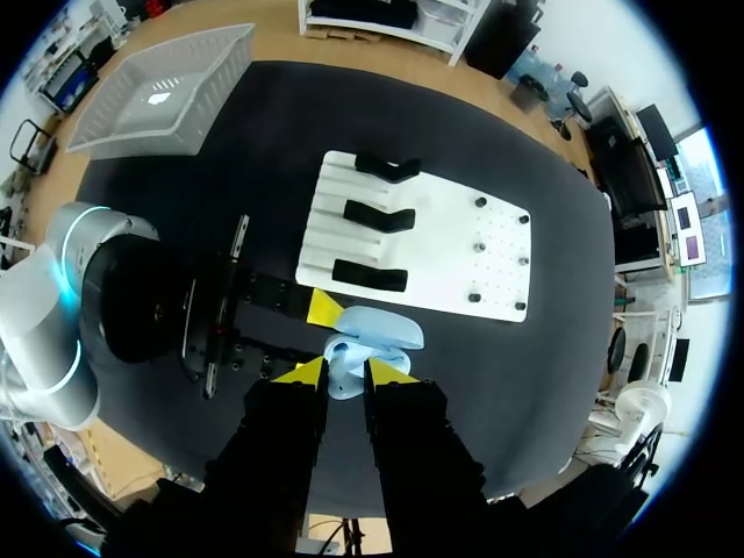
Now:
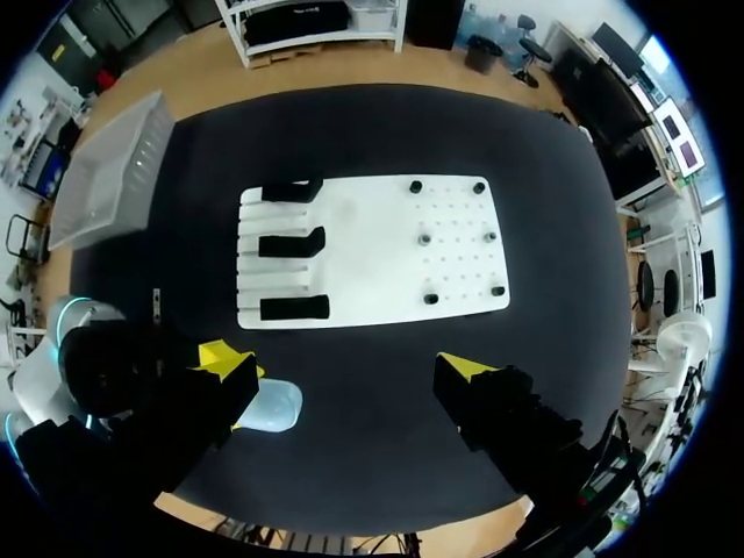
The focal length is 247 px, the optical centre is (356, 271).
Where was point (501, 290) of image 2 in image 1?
[522, 306]
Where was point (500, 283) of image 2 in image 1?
[522, 300]
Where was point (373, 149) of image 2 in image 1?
[451, 157]
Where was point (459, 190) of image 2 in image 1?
[509, 215]
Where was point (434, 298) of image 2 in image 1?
[477, 297]
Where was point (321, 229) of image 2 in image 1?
[412, 211]
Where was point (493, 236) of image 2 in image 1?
[526, 261]
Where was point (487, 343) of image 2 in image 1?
[503, 347]
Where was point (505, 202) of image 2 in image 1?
[539, 237]
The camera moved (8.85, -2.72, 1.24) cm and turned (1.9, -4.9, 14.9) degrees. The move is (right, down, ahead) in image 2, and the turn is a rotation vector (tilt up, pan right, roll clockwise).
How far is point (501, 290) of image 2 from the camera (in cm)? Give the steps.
Match in image 1: (522, 306)
Lens distortion: too large to triangulate
Depth ≈ 23.3 cm
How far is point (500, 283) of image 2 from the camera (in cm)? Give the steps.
Match in image 1: (522, 300)
Lens distortion: too large to triangulate
Depth ≈ 24.1 cm
